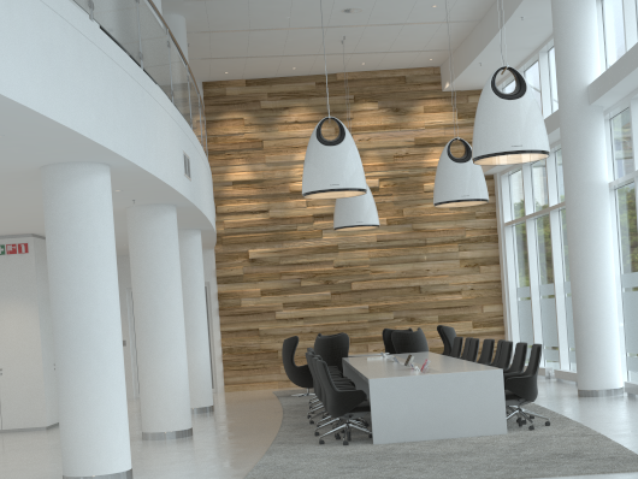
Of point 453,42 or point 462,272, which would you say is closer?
point 453,42

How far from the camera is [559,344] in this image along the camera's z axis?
1951 cm

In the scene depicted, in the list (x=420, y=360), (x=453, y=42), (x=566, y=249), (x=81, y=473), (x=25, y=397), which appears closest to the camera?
(x=81, y=473)

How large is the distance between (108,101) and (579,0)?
8587 millimetres

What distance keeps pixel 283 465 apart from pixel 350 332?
12.5m

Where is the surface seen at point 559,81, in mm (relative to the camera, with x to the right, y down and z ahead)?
(3587, -2353, 16030)

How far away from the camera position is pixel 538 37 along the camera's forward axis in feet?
63.0

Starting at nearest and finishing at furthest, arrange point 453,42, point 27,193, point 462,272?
point 27,193
point 453,42
point 462,272

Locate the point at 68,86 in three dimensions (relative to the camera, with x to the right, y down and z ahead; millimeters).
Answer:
(-1998, -1215, 8731)

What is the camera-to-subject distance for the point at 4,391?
55.3ft

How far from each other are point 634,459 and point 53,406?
35.2ft

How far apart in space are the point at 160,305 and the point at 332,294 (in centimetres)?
930

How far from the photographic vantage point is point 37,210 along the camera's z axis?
14.0m

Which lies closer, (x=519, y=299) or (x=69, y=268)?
(x=69, y=268)

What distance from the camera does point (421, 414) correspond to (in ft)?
38.3

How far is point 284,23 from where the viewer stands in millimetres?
19292

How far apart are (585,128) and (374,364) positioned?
466 cm

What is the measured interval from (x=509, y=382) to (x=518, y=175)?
35.7ft

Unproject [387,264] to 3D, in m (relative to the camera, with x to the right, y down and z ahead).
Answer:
(1.48, 0.54, 23.09)

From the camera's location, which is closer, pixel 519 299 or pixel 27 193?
pixel 27 193

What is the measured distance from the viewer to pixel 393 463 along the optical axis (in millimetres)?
10039

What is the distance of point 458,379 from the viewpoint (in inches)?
461

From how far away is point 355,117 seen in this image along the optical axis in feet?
76.6
